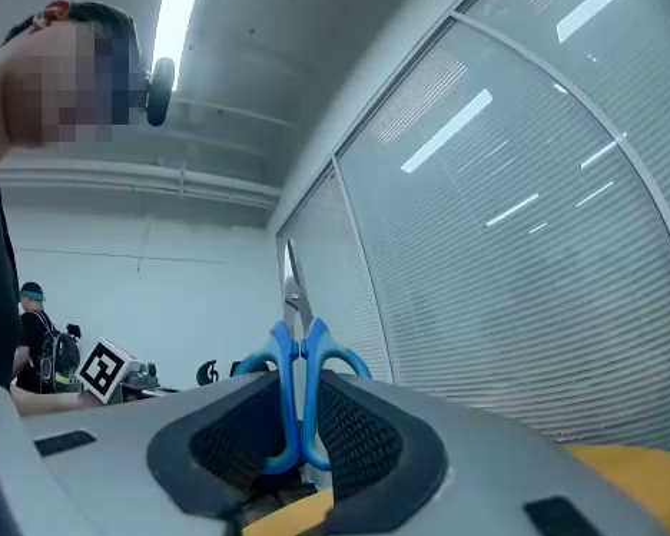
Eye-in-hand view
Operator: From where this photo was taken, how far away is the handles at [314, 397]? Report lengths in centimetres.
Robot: The camera sees the handles at [314, 397] at a depth of 9.8 centimetres.
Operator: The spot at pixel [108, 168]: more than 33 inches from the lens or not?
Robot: Yep.
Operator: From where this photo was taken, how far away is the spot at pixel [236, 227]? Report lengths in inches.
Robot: The z-distance from the camera to the spot at pixel [236, 227] is 87.7 inches.
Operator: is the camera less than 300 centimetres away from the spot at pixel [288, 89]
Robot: Yep.
